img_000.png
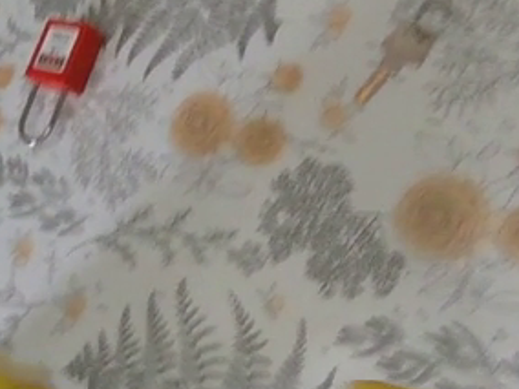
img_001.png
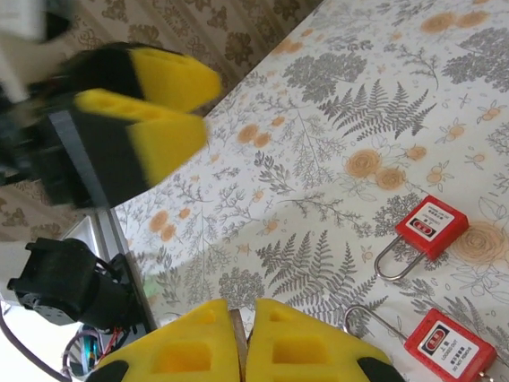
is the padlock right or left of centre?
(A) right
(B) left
(A)
